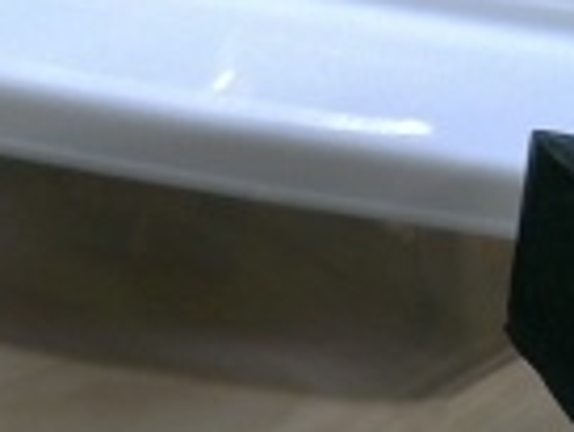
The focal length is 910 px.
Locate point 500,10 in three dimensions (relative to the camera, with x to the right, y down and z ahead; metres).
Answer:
(0.040, -0.039, 0.177)

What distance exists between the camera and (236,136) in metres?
0.145

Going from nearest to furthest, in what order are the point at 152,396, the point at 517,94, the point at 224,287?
1. the point at 517,94
2. the point at 152,396
3. the point at 224,287

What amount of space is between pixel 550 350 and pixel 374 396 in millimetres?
154

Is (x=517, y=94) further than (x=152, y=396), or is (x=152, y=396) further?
(x=152, y=396)

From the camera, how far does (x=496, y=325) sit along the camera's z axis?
0.272 metres

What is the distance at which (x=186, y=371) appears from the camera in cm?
24.0

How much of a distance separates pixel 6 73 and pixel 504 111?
3.22 inches

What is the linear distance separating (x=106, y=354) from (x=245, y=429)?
0.040 metres

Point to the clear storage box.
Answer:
(115, 266)

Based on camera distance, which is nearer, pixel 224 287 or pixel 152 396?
pixel 152 396

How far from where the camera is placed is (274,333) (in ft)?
0.829

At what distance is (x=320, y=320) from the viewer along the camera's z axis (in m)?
0.259

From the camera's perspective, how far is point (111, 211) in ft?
0.846

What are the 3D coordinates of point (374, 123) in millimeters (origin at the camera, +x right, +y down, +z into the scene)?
(13, -14, 141)

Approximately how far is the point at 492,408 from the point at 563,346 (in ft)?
0.548

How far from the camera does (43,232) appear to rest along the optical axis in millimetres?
248

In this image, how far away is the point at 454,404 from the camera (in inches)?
10.10
